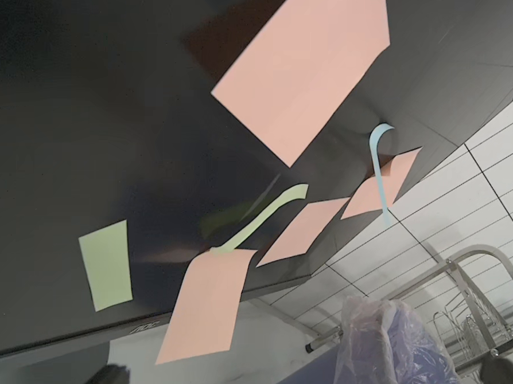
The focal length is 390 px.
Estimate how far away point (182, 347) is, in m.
0.260
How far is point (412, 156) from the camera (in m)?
0.379
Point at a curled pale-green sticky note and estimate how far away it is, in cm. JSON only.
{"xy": [298, 191], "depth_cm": 26.7}
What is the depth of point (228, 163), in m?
0.186
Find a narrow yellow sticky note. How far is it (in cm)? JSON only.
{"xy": [103, 246], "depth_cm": 17.6}
